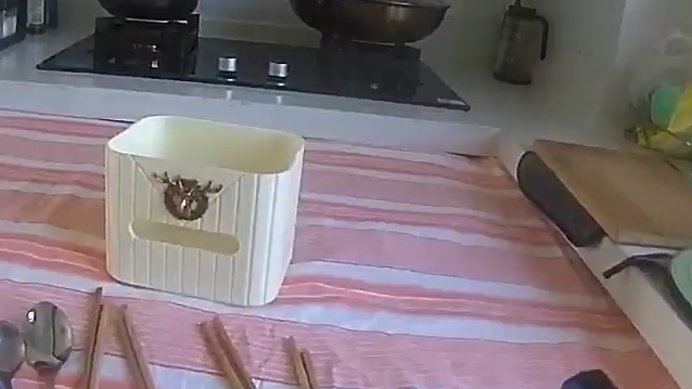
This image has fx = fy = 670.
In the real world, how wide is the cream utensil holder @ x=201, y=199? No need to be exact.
roughly 166 mm
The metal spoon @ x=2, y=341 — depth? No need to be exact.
roughly 453 mm
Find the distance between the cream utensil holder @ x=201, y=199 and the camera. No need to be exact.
roughly 549 mm
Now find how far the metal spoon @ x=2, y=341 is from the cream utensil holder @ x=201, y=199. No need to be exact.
roughly 198 mm
